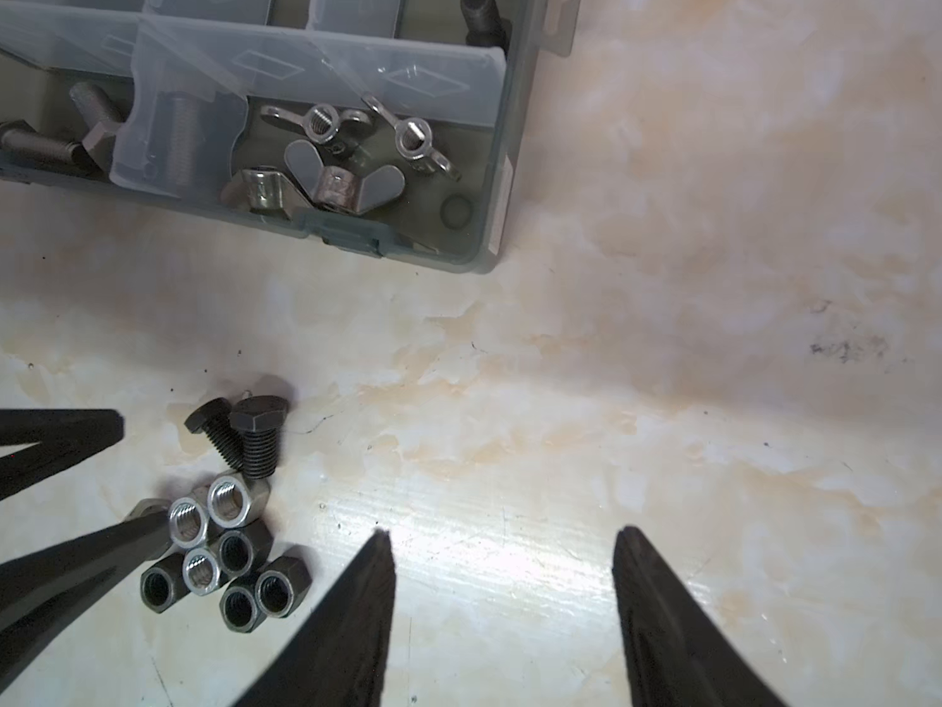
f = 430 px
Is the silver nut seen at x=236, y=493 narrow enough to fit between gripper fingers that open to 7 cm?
Yes.
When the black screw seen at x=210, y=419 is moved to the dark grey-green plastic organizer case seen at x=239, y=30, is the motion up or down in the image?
Up.
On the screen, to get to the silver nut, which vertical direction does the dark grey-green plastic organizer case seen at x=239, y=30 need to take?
Down.
